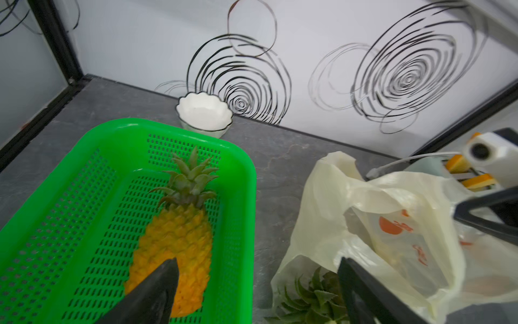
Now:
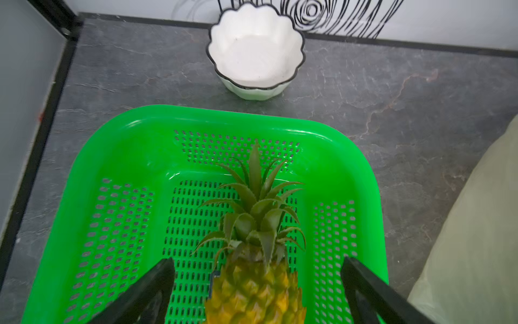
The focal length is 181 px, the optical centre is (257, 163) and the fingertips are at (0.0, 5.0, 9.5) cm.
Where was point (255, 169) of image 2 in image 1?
[193, 160]
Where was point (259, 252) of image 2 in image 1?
[188, 195]
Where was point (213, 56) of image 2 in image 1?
[178, 110]
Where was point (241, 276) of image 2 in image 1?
[174, 206]
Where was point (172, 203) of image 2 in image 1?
[128, 188]
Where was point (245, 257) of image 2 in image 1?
[178, 197]
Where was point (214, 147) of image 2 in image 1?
[170, 150]
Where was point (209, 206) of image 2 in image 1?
[155, 193]
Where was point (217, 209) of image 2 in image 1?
[159, 195]
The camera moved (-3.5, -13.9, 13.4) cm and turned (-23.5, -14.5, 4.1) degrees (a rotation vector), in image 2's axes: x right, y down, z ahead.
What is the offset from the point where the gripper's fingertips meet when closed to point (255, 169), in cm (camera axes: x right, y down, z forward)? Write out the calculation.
Same point in image 1: (193, 160)
Lens distortion: small
With the camera's turn undone = (193, 160) rotated by (23.5, 14.5, -4.1) degrees = (236, 86)
Disparity in y = 86 - 169 = -83 px
Pixels from centre = 86 - 163 = -77 px
Depth = (focal length * move down - pixels from centre * move ahead) / disparity = (181 * (-13.9) - (-77) * 13.4) / (-83) = (-2515.9 - (-1031.8)) / (-83) = -1484.1 / (-83) = 17.9 cm
Right of the camera = (x - centre x) * depth / focal length = (255 - 257) * 17.9 / 181 = -0.2 cm
Down from the camera = (y - centre y) * depth / focal length = (169 - 163) * 17.9 / 181 = 0.6 cm
Offset = (right, down, depth) - fingertips = (-0.2, 0.6, 17.9) - (0.0, 5.0, 9.5) = (-0.2, -4.4, 8.4) cm
Would the fingertips close on that exact spot? no
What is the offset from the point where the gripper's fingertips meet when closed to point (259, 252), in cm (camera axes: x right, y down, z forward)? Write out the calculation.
Same point in image 1: (188, 195)
Lens distortion: small
With the camera's turn undone = (188, 195) rotated by (23.5, 14.5, -4.1) degrees = (237, 123)
Disparity in y = 123 - 252 = -129 px
Pixels from centre = 123 - 163 = -40 px
Depth = (focal length * move down - pixels from centre * move ahead) / disparity = (181 * (-13.9) - (-40) * 13.4) / (-129) = (-2515.9 - (-536)) / (-129) = -1979.9 / (-129) = 15.3 cm
Right of the camera: about 0.2 cm
Down from the camera: about 7.0 cm
Offset = (right, down, depth) - fingertips = (0.2, 7.0, 15.3) - (0.0, 5.0, 9.5) = (0.2, 2.0, 5.8) cm
Would the fingertips close on that exact spot? no
